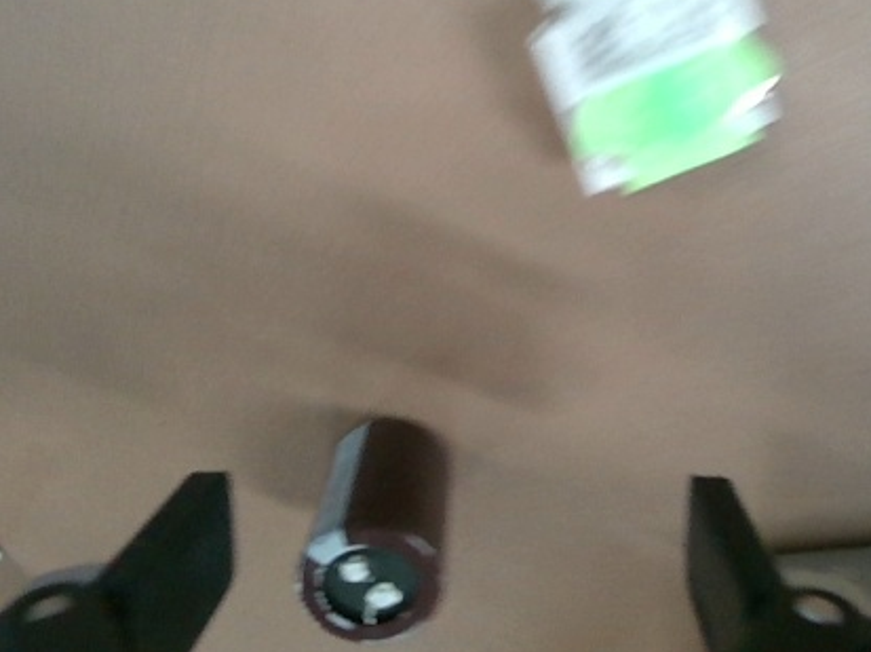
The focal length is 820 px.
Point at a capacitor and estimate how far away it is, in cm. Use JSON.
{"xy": [370, 572], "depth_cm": 16.2}
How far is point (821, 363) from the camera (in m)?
0.20
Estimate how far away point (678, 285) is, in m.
0.19
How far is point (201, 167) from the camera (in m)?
0.18
